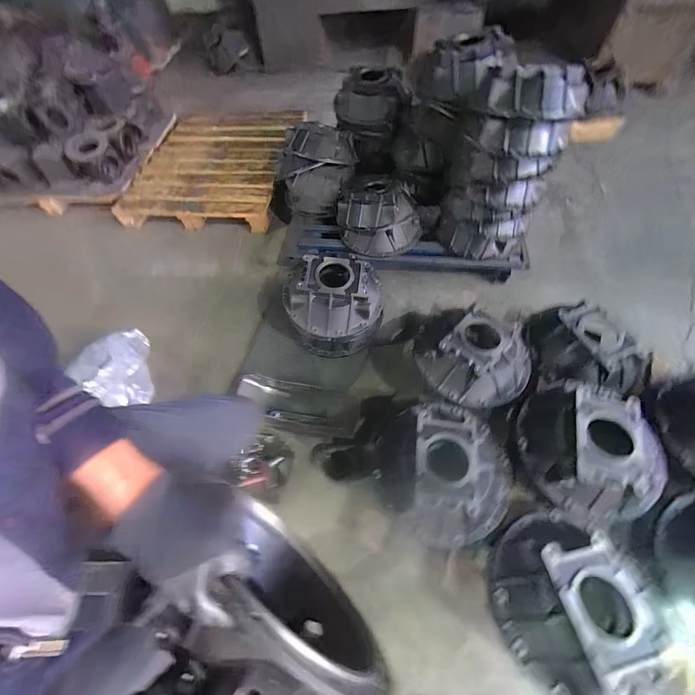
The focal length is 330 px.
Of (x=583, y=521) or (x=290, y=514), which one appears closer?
(x=583, y=521)

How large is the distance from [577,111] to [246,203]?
61.63 inches

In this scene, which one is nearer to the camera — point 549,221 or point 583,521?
point 583,521

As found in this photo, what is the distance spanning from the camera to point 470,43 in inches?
49.19

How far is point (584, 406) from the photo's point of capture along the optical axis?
0.911 meters

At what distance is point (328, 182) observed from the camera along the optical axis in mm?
1578

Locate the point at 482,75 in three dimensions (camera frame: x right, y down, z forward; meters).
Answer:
(0.444, -0.891, 1.069)

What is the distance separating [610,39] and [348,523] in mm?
2652

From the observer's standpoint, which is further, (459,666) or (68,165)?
(68,165)

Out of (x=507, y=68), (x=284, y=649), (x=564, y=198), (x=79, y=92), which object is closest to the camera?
(x=284, y=649)

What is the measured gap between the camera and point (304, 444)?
3.898ft

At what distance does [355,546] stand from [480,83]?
1572 mm

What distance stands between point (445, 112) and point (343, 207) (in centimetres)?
55.9

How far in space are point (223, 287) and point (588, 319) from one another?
5.541ft

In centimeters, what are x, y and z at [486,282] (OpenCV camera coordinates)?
(65.9, -30.8, 154.5)

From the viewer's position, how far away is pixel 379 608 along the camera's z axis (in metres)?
0.949

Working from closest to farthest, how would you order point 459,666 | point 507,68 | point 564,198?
1. point 459,666
2. point 507,68
3. point 564,198

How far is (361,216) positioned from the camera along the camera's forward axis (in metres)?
1.504

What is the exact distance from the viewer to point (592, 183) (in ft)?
5.250

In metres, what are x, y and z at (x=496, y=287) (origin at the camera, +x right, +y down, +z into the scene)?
(0.698, -0.280, 1.534)

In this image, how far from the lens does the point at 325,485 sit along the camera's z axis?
1.110 metres

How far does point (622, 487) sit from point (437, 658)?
0.665 metres

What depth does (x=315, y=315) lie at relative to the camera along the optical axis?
1207mm
